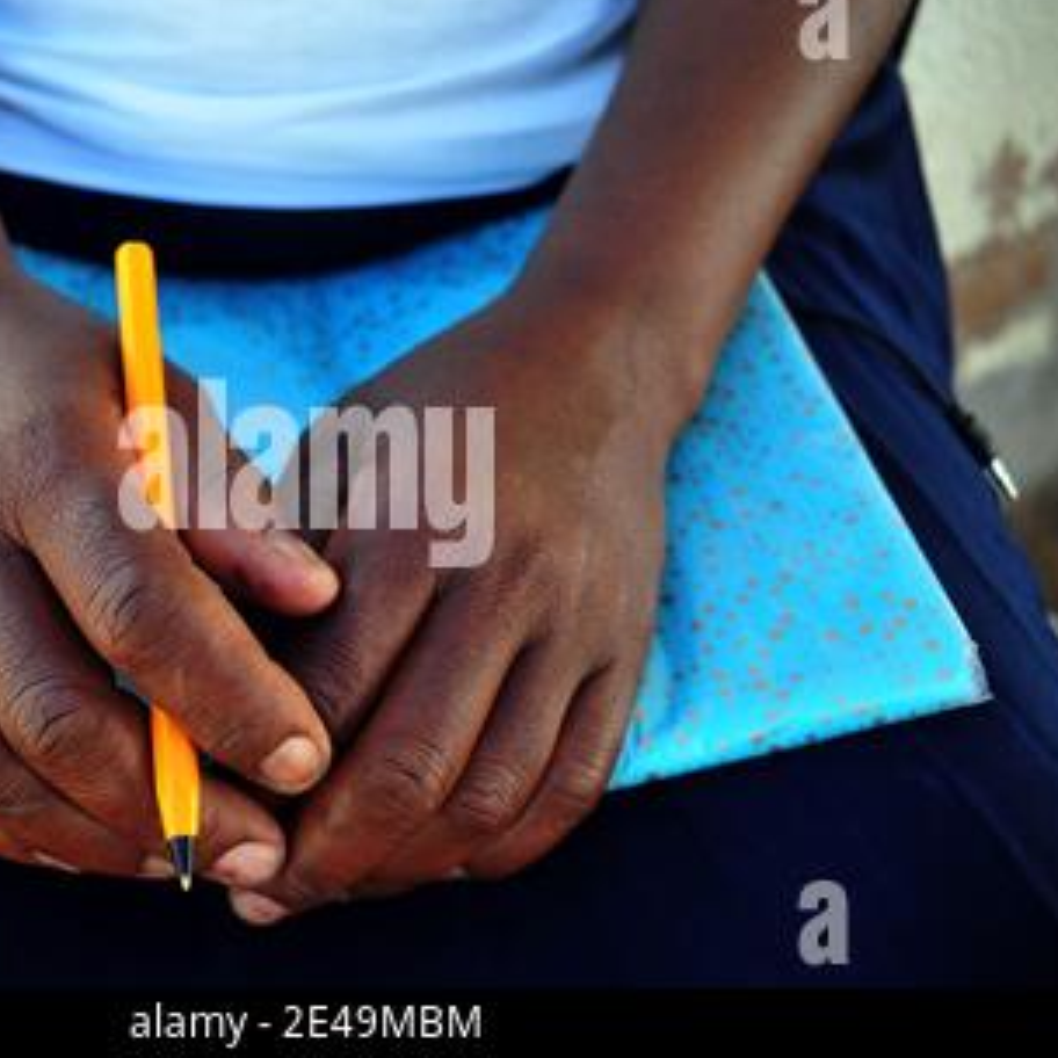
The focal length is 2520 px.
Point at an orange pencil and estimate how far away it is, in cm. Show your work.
Position in the image: (158, 495)
Edges: (130, 245), (186, 885)
Size in the image = √((186 − 130)² + (885 − 245)²) = 642 px
Physical size ≈ 14.1 cm
Depth = focal length × physical size / size in the image = 2520 × 14.1 / 642 = 55.3 cm
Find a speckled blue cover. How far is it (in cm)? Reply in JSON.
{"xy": [729, 600], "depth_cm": 58.1}
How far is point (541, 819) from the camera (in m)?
0.55
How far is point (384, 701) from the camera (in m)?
0.54
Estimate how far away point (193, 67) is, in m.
0.65
